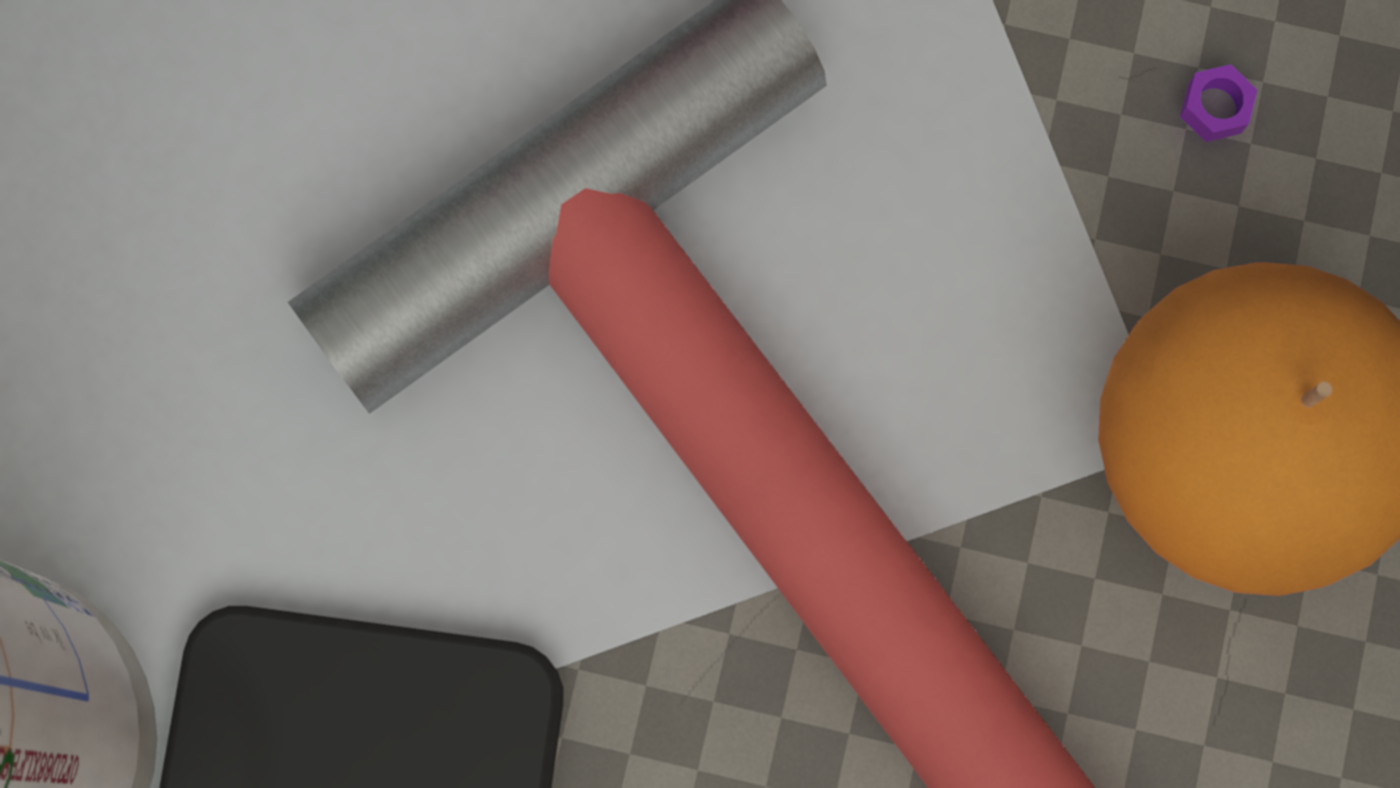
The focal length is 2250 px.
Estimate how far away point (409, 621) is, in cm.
43.6
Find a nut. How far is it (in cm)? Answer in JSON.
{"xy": [1228, 85], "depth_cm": 45.4}
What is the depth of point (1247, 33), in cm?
46.0
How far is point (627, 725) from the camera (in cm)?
43.3
